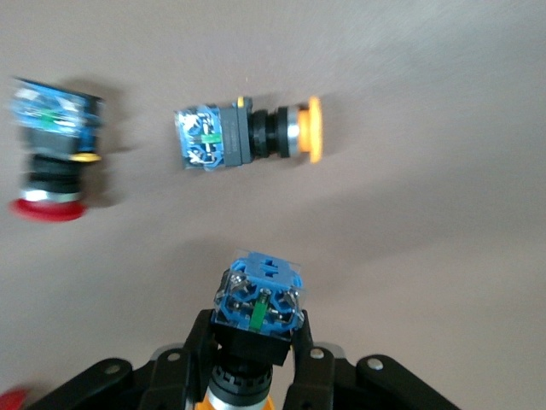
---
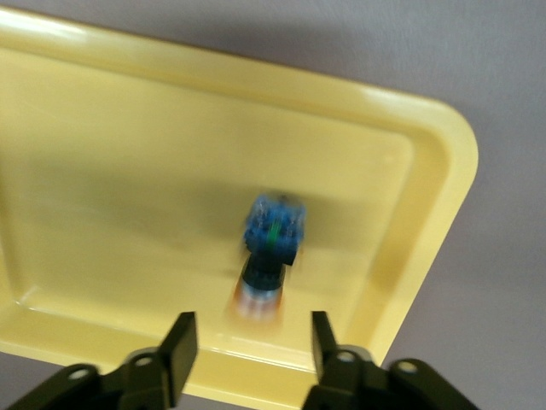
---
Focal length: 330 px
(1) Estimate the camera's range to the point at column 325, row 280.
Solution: roughly 24.3 centimeters
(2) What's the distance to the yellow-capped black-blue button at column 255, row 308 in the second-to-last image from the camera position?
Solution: roughly 12.6 centimeters
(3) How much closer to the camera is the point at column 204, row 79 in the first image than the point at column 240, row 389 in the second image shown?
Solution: 7.2 centimeters
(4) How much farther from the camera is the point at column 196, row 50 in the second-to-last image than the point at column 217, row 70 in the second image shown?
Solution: 3.1 centimeters
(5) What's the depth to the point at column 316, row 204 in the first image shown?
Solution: roughly 22.5 centimeters
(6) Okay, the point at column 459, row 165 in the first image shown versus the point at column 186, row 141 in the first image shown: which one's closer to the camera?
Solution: the point at column 186, row 141 in the first image shown
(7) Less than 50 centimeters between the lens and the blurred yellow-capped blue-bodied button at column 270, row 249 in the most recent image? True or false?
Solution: true
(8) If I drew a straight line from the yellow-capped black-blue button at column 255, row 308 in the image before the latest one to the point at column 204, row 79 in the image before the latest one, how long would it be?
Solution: roughly 14.3 centimeters
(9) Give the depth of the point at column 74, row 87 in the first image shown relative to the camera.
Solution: roughly 20.1 centimeters
